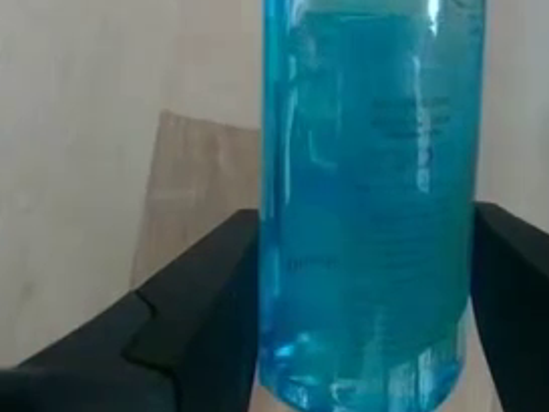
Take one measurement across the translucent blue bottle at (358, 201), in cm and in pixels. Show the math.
Real span ≈ 3.0 cm
Opposite edges: (261, 199), (470, 205)
Apparent span = √((470 − 261)² + (205 − 199)²) = 209 px
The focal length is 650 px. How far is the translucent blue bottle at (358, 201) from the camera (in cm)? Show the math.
Depth = focal length × real span / apparent span = 650 × 3.0 / 209 = 9.3 cm
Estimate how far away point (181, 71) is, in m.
0.14
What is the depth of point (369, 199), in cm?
8.8
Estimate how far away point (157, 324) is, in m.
0.07
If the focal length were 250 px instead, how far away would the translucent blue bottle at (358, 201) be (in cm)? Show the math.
Depth = focal length × real span / apparent span = 250 × 3.0 / 209 = 3.6 cm
